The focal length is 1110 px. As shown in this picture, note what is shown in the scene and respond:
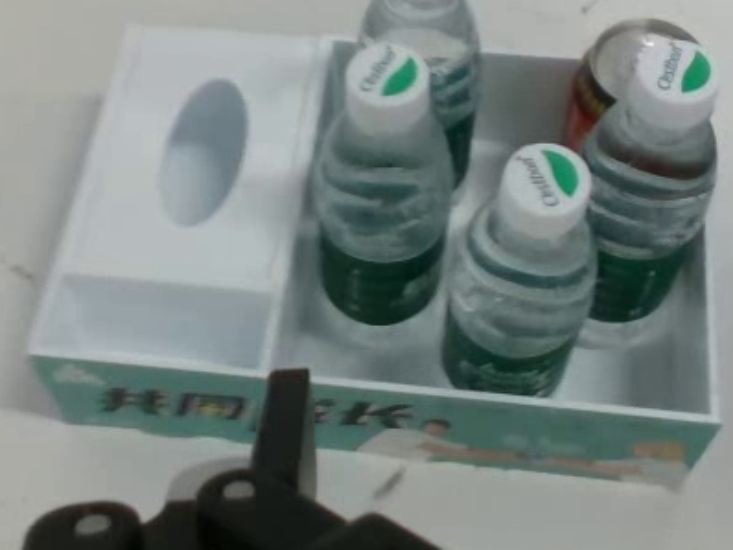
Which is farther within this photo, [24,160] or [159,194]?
[24,160]

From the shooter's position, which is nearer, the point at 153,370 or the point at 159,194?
the point at 153,370

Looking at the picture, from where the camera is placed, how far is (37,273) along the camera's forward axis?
1.953 ft

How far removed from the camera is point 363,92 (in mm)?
415

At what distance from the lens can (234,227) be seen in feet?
1.69

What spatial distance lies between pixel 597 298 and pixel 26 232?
12.09 inches

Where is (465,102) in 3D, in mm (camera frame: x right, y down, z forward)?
(46, -81, 515)

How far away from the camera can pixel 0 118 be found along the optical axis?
64.8 centimetres

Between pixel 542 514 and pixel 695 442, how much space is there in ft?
0.27

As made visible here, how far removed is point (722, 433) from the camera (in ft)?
1.79

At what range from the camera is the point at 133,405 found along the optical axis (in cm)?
52.2

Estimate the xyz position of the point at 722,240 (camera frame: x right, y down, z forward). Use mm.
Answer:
(193, -19, 604)

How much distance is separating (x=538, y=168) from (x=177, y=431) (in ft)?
0.78

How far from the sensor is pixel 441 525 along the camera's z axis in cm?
52.5

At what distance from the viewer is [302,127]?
544 mm

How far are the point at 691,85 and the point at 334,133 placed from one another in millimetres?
139

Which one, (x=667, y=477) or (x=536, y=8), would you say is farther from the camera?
(x=536, y=8)
